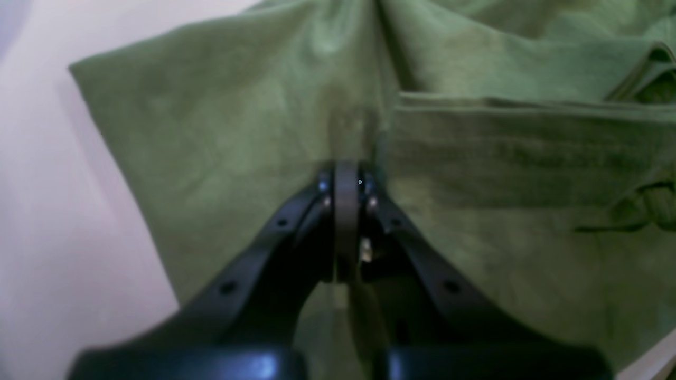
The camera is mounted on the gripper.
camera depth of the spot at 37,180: 0.130 metres.
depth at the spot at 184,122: 0.130 metres.
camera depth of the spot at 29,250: 0.131 metres.
